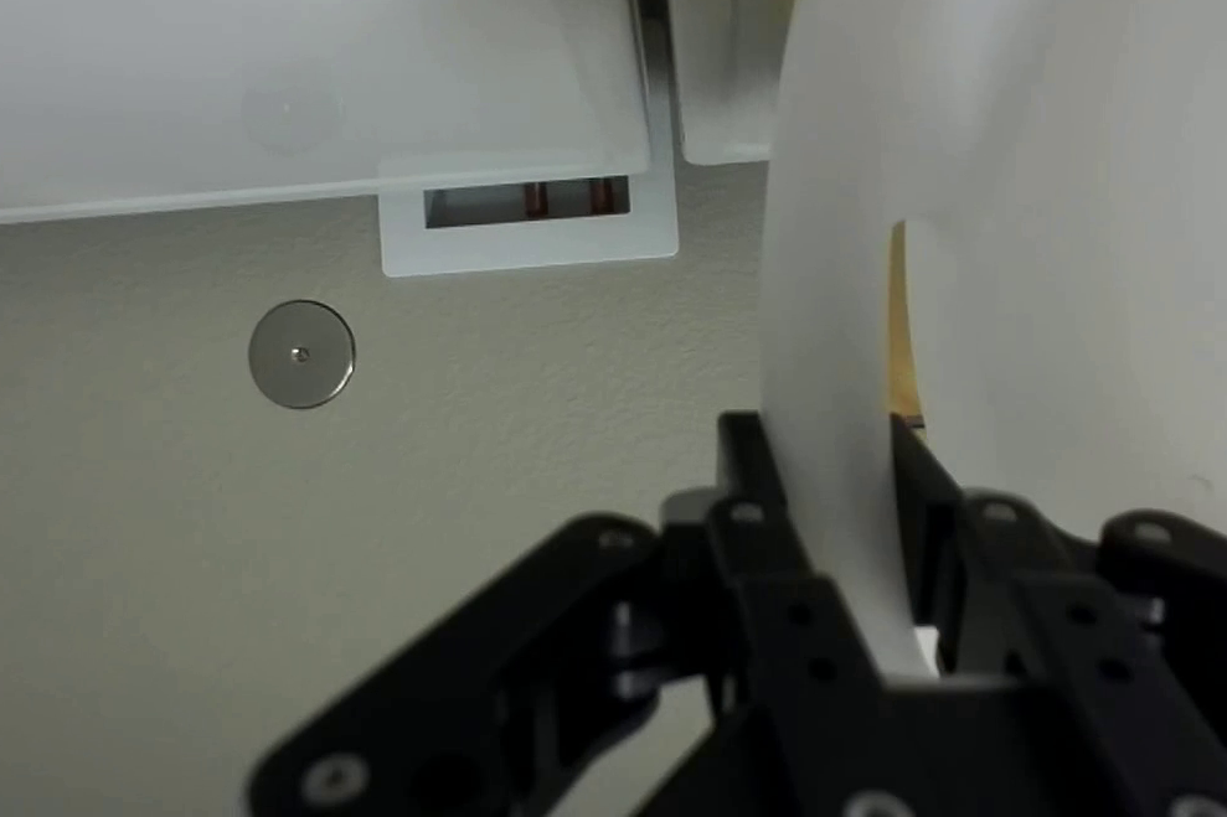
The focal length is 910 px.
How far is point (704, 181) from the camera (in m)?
0.808
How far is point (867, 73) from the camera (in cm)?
14.8
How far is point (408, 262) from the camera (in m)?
0.813
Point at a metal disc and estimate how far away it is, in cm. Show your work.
Position in the image: (299, 350)
Edges: (301, 300), (301, 408)
Size in pixels = 408 − 300 = 108 px
True size ≈ 9.7 cm
Distance = focal length × true size / size in pixels = 910 × 9.7 / 108 = 81.7 cm
